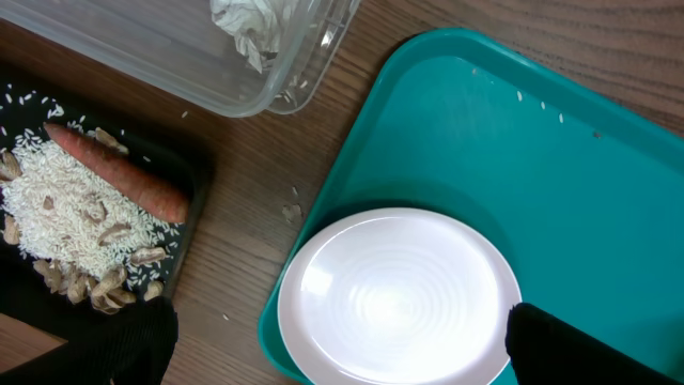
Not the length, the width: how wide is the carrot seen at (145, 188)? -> 0.020 m
